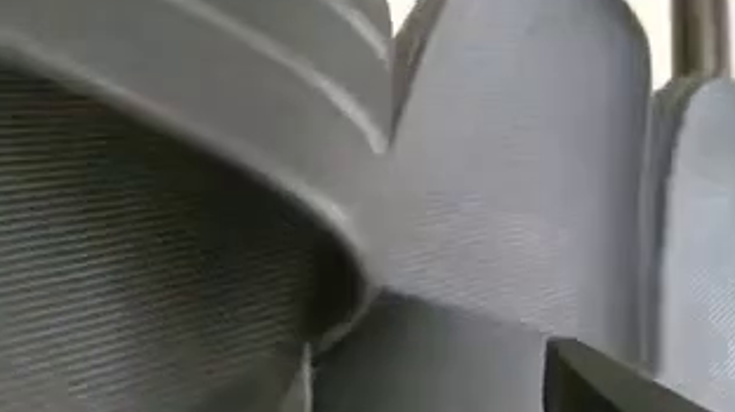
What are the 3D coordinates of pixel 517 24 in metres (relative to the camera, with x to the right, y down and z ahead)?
(0.039, -0.048, 0.204)

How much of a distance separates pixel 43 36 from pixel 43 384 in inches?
2.35

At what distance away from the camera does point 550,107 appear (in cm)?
20.3

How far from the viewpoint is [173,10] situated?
11.9 cm

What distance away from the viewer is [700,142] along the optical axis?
228mm

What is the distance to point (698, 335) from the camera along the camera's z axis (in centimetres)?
20.5

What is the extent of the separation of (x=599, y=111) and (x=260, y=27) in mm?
117

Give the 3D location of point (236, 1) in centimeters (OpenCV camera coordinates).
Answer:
(-2.2, -3.4, 12.9)

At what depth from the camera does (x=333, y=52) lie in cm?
13.9

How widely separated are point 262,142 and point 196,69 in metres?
0.015

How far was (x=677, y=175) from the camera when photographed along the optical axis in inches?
8.62

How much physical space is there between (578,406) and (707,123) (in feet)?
0.551

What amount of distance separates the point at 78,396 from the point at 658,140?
171 mm

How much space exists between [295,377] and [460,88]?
0.363 ft

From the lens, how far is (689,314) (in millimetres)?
206

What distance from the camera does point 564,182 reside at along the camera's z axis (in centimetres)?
19.6

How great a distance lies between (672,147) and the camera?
0.222 meters

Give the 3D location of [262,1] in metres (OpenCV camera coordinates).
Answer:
(-0.018, -0.035, 0.133)
